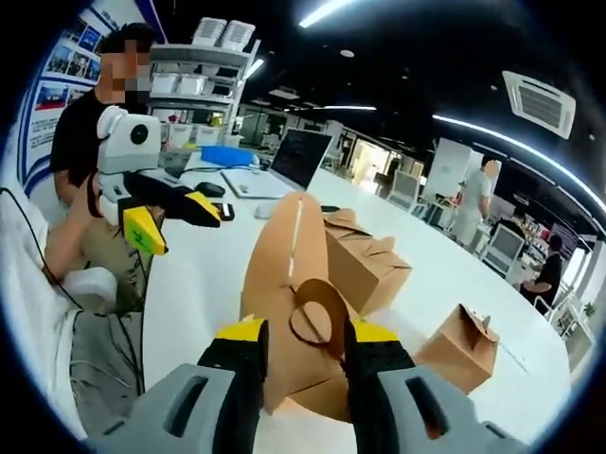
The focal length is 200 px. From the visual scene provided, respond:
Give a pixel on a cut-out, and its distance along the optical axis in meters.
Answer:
(317, 322), 0.141 meters

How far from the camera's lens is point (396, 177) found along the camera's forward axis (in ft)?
8.437

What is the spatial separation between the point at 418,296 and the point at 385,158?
215.57 inches

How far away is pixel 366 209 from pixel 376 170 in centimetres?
486.6

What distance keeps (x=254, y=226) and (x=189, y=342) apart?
1.018 feet

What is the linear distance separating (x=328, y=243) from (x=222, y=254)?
18.0 cm

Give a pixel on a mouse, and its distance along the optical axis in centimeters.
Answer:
[210, 189], 52.8 centimeters

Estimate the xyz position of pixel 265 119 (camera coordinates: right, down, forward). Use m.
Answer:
(-1.193, -3.166, 5.114)

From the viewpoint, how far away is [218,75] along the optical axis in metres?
2.306

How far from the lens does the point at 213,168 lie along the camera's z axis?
82.1 cm

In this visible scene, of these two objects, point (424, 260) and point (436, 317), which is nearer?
point (436, 317)

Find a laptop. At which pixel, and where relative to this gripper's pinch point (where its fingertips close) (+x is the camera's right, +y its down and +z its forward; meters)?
[294, 161], offset (-0.063, -0.331, 0.659)

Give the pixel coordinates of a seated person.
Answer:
[80,142]

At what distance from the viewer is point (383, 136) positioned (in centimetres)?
478.6

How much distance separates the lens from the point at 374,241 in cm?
32.3

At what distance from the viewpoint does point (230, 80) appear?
7.860 ft

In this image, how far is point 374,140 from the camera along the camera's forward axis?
4.992 meters

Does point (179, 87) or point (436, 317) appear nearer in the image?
point (436, 317)

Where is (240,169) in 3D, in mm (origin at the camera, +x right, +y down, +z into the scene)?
(-310, -276, 879)

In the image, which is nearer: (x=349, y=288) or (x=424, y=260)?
(x=349, y=288)

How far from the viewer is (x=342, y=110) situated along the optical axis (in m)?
4.585
